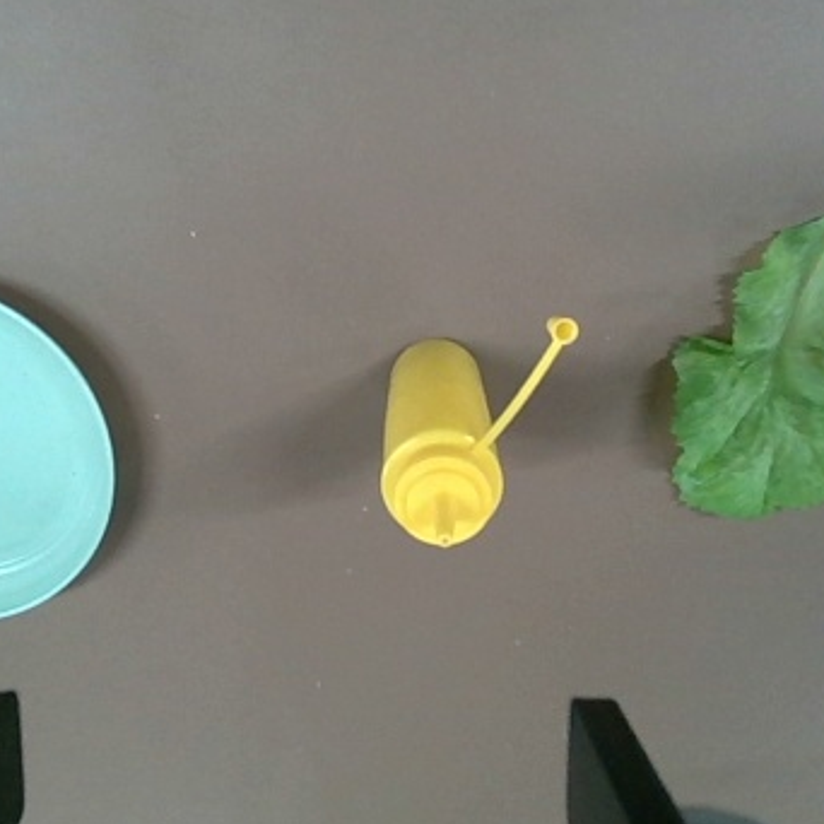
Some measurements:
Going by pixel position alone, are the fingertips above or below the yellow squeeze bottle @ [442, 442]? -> below
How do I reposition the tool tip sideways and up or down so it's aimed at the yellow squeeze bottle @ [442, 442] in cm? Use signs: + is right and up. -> 4.3, 1.3
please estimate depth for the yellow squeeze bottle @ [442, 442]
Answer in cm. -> 36.1
